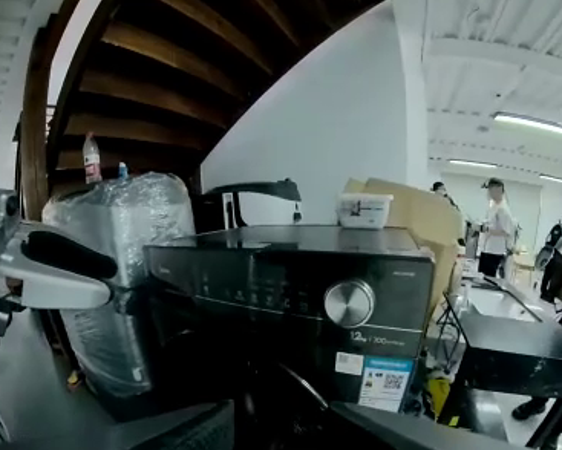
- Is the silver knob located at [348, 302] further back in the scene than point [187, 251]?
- no
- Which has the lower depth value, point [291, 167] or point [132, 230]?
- point [132, 230]
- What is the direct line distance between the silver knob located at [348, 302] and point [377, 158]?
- 155.2 cm
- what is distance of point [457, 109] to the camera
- 318.4 cm
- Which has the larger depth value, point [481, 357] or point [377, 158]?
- point [377, 158]
